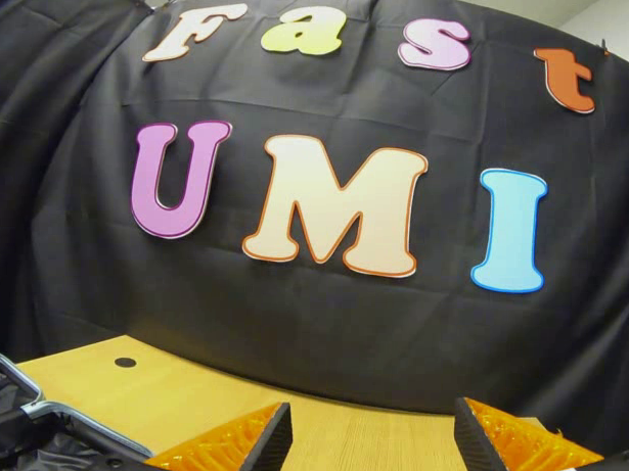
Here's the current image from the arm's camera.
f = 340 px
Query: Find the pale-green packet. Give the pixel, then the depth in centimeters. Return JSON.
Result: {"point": null, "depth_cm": null}
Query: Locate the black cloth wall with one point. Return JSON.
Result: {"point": [375, 334]}
